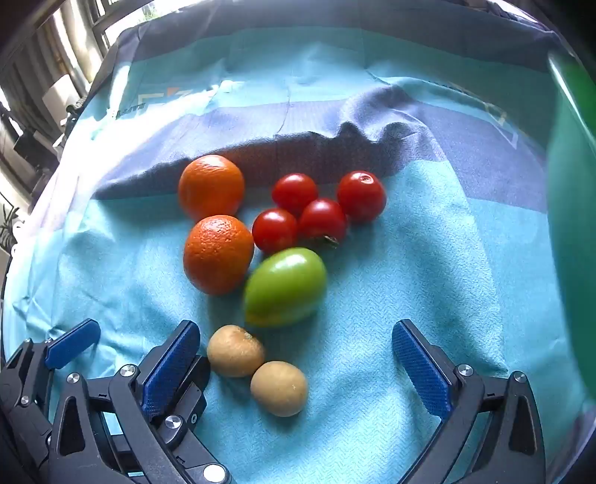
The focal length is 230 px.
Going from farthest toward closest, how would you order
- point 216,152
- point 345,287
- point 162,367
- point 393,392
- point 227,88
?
point 227,88, point 216,152, point 345,287, point 393,392, point 162,367

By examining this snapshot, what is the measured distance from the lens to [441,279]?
99 millimetres

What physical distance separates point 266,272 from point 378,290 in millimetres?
62

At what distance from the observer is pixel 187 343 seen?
94 mm

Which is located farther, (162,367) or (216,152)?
(216,152)

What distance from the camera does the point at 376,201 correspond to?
12.0cm

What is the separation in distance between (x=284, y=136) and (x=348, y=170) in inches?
1.97

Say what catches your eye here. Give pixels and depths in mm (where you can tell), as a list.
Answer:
- green tomato (285,286): 99 mm
- blue cloth (410,261): 118 mm
- green container (570,231)

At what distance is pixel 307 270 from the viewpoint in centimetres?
10.2

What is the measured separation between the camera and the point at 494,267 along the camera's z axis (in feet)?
0.376

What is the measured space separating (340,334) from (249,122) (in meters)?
0.208

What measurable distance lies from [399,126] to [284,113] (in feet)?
0.416

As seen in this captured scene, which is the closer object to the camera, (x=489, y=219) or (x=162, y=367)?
(x=162, y=367)

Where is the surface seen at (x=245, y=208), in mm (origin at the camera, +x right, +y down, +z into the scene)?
(-36, -33, 154)

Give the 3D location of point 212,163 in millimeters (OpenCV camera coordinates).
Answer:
(-54, -59, 131)

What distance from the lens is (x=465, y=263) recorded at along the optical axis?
0.296ft

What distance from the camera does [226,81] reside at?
271 millimetres

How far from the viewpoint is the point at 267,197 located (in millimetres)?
155
